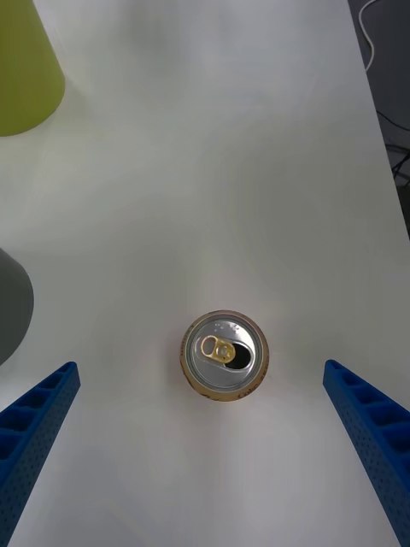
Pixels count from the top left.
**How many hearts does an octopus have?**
An octopus has three hearts.

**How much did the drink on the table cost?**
Can't tell from the photo.

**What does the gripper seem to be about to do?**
Possibly pick up the can.

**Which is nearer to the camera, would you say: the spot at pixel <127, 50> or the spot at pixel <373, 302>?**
the spot at pixel <373, 302>

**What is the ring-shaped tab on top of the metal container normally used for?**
Pulling the container open.

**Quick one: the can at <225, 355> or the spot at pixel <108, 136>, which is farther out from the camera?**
the spot at pixel <108, 136>

